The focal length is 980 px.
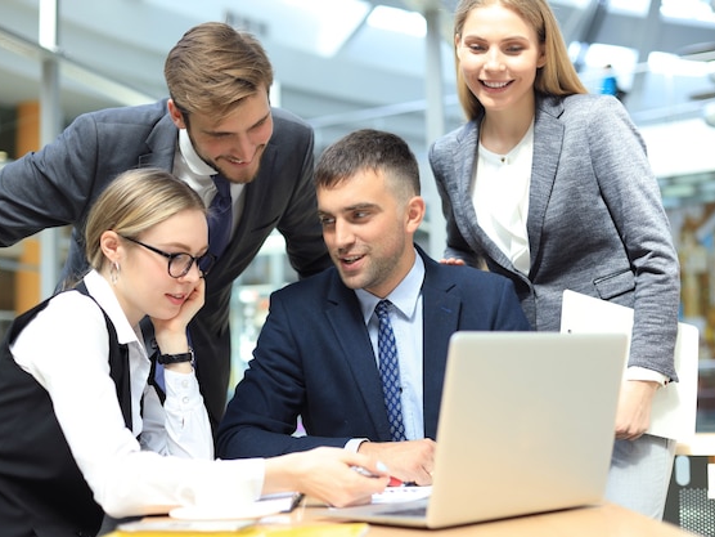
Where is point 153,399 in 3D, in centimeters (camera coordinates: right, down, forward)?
(-38, 25, 185)

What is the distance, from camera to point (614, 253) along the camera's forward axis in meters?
2.09

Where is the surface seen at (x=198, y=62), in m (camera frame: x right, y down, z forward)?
(-0.34, -0.44, 2.08)

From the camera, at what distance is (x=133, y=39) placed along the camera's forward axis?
10373 millimetres

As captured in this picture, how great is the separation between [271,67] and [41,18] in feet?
10.3

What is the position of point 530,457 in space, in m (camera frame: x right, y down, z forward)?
(0.23, 0.25, 1.29)

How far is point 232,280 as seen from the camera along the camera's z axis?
2.67m

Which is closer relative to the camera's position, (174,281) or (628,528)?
(628,528)

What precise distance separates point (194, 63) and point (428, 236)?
2.57 meters

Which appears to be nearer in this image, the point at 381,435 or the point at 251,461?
the point at 251,461

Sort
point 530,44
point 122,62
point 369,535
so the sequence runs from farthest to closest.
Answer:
point 122,62, point 530,44, point 369,535

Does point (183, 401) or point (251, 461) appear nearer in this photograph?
point (251, 461)

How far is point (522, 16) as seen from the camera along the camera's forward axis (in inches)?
82.1

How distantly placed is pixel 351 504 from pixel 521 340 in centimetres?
35

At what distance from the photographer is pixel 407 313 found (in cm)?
207

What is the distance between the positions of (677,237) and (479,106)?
1281 cm

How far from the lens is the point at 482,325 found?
6.80ft

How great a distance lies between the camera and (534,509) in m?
1.34

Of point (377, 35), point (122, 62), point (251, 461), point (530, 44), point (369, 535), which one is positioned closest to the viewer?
point (369, 535)

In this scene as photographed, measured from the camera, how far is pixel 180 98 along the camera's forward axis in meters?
2.11

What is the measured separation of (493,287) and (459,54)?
1.73ft

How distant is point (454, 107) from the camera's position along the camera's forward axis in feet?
19.8

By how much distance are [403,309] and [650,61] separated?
8716 millimetres
